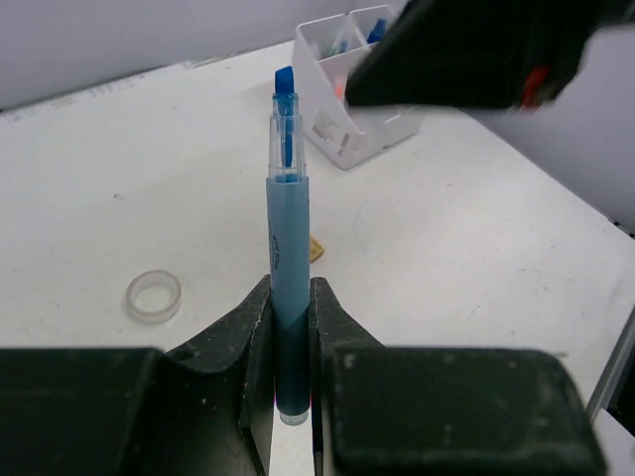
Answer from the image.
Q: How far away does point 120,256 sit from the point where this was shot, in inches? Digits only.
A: 16.1
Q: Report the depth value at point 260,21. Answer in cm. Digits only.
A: 69.1
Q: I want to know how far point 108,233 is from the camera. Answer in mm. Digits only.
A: 421
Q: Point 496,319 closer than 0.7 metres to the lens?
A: Yes
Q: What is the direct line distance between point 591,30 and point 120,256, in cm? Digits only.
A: 41.5
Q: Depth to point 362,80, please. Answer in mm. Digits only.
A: 193
